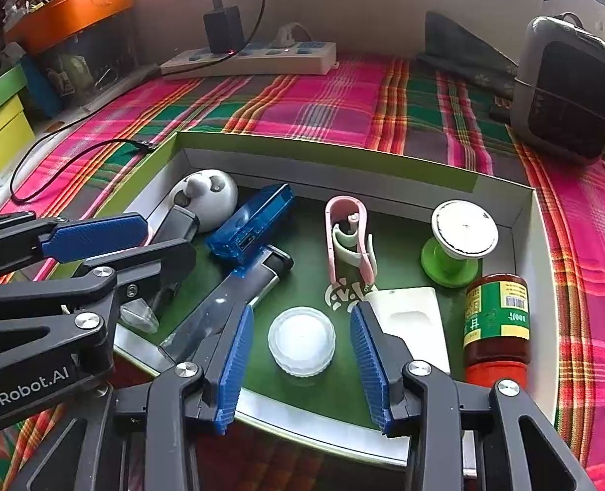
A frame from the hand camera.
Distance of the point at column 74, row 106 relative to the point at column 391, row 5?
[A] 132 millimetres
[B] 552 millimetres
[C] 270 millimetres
[B] 552 millimetres
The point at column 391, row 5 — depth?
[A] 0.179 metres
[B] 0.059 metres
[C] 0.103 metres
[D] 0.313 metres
[D] 0.313 metres
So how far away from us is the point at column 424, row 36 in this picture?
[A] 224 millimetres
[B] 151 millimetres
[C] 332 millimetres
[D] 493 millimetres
[C] 332 millimetres
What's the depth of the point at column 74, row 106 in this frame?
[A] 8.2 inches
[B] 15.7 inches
[B] 15.7 inches
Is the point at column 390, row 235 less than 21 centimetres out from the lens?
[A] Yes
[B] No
[A] Yes
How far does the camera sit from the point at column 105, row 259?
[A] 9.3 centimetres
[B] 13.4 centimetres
[A] 9.3 centimetres
